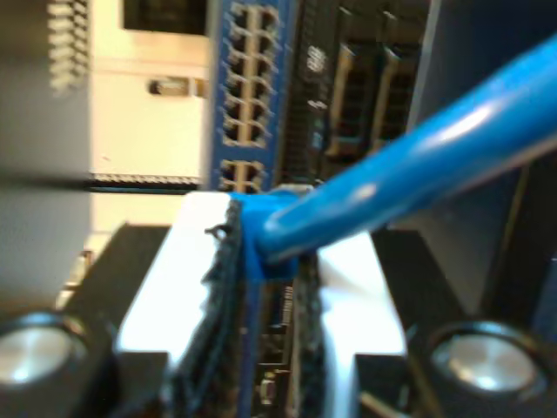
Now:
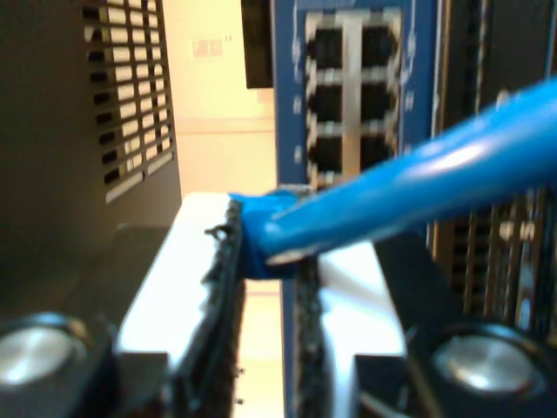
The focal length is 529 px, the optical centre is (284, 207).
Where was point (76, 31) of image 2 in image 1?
out of view
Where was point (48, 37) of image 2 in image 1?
out of view
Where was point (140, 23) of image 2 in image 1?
out of view
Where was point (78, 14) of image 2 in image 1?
out of view
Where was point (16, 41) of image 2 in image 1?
out of view
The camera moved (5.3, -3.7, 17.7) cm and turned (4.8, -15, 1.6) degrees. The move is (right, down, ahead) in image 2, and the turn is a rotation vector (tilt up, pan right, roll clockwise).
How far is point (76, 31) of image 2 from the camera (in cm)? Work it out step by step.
Same point in image 1: out of view, so can't triangulate
Depth by eye ≈ 37.9 cm
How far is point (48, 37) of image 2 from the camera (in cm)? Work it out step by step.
Same point in image 1: out of view, so can't triangulate
Depth by eye ≈ 34.3 cm
